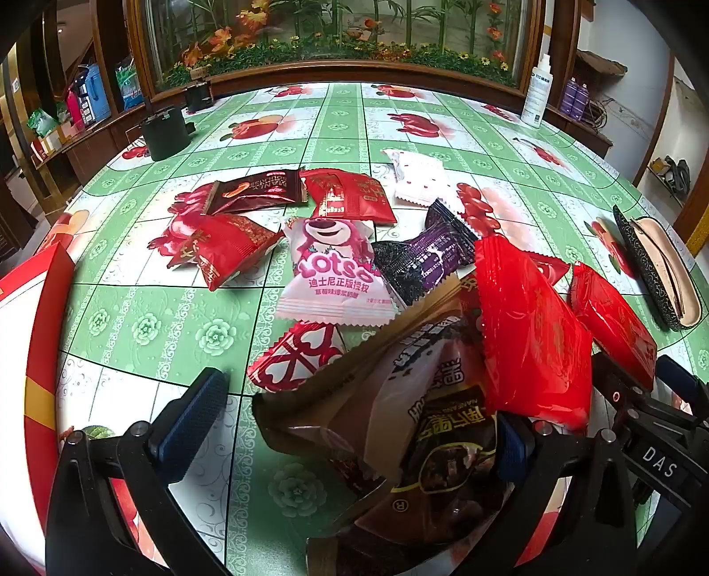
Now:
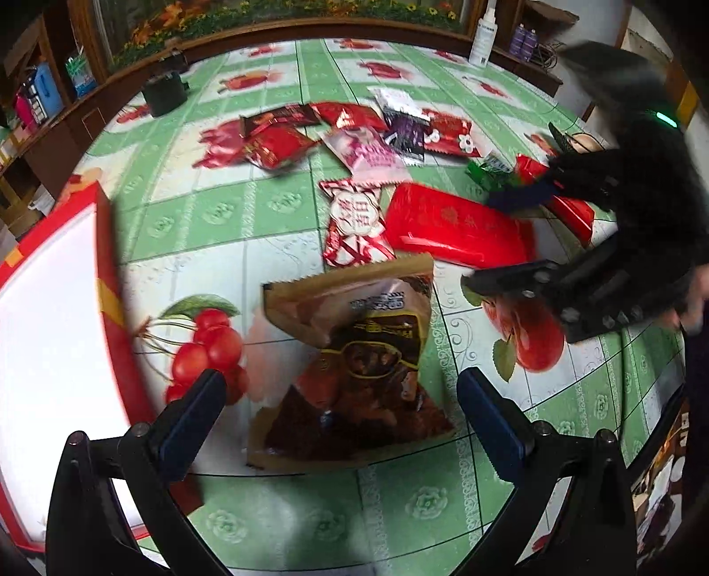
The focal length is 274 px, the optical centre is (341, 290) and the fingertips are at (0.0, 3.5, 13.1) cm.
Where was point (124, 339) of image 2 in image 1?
[52, 438]
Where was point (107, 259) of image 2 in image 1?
[48, 344]
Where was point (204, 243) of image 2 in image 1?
[123, 367]
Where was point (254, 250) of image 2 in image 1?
[164, 399]
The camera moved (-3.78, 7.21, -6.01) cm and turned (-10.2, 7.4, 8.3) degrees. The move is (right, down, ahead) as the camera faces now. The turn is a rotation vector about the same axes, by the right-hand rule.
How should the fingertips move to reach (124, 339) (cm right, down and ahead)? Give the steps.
In image 1: (52, 438)
Lens distortion: too large to triangulate
Depth by eye ≈ 12.3 cm
Right of the camera ≈ -12.9 cm
Down from the camera ≈ 2.9 cm
From the fingertips = (right, down, depth) − fingertips = (-12.9, 2.9, 12.3) − (0.0, 3.5, 13.1) = (-12.9, -0.6, -0.8) cm
If I closed now, would that point be between the fingertips? no
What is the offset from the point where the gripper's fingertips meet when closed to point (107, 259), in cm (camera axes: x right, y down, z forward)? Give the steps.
In image 1: (48, 344)
Lens distortion: too large to triangulate
Depth by eye ≈ 14.0 cm
Right of the camera ≈ -16.6 cm
Down from the camera ≈ -2.2 cm
From the fingertips = (right, down, depth) − fingertips = (-16.6, -2.2, 14.0) − (0.0, 3.5, 13.1) = (-16.6, -5.7, 0.9) cm
If I closed now, would that point be between the fingertips? no
